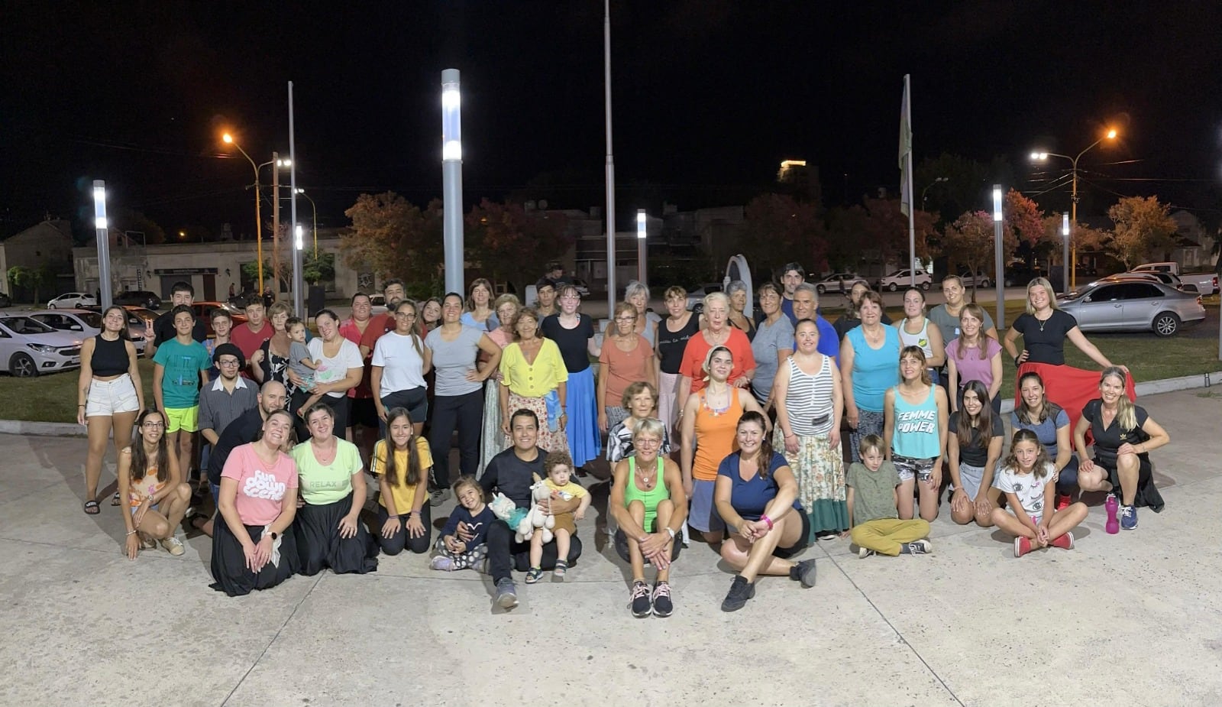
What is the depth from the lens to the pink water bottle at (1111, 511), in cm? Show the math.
Opposite edges: (1112, 493), (1112, 534)
Real span parallel to the image plane ≈ 27.0 cm
Span in pixels = 534 - 493 = 41 px
Focal length ≈ 910 px
Depth = focal length × real span / span in pixels = 910 × 27.0 / 41 = 599.3 cm
